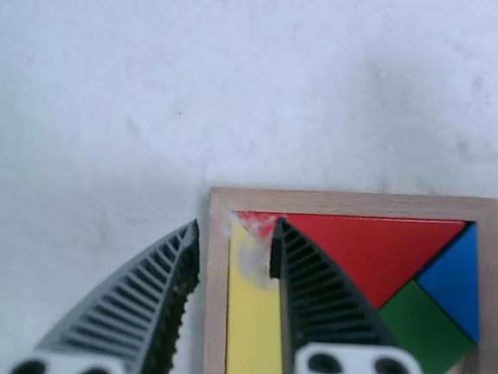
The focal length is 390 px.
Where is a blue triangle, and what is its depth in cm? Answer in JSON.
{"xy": [449, 280], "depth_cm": 15.6}
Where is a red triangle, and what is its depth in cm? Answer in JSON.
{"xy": [381, 252], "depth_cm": 15.9}
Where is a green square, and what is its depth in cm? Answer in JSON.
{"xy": [424, 331], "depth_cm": 15.5}
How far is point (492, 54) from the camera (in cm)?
17.4
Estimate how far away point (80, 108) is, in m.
0.178
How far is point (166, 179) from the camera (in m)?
0.174
